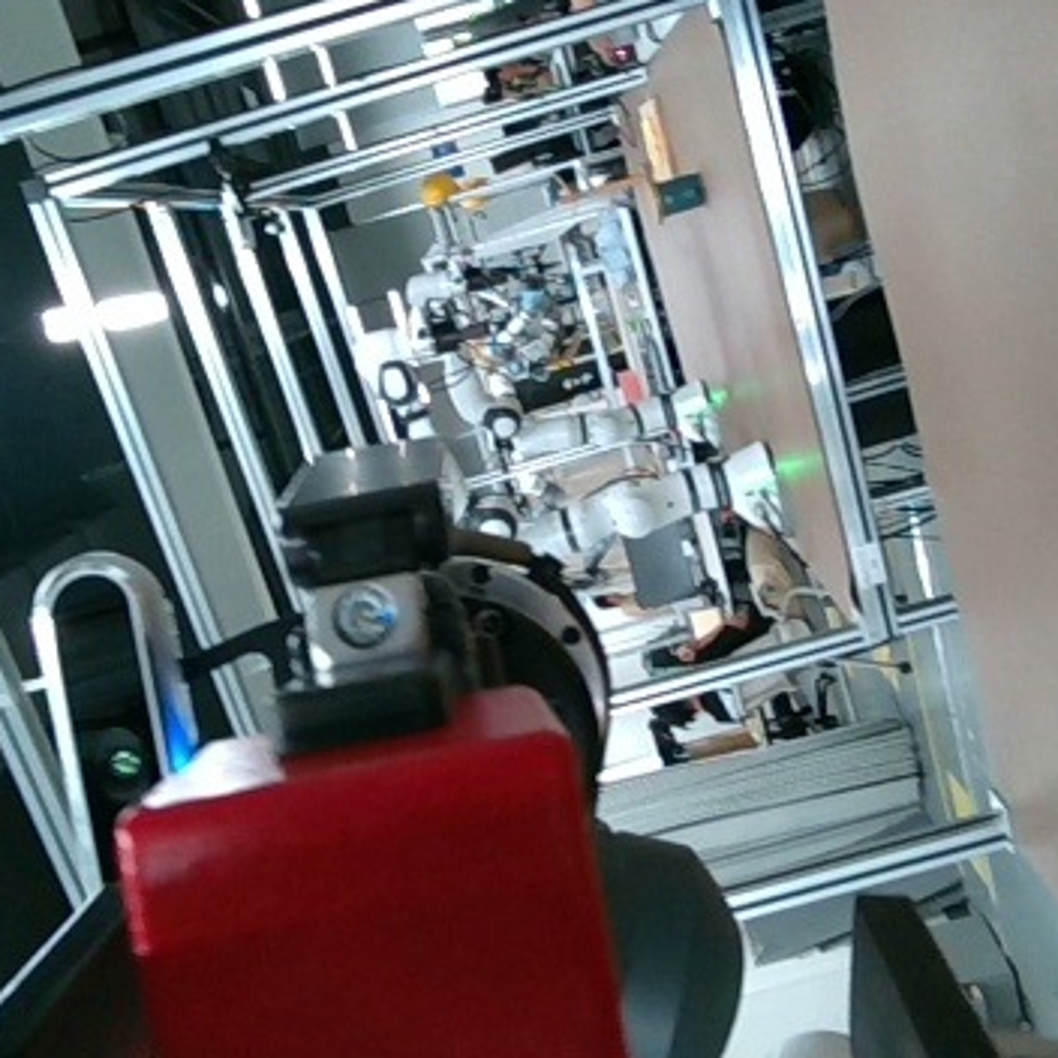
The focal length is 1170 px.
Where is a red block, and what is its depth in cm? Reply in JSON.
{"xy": [368, 924], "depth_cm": 12.4}
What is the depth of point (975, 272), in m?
1.072
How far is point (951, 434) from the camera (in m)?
1.287
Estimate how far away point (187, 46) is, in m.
1.276
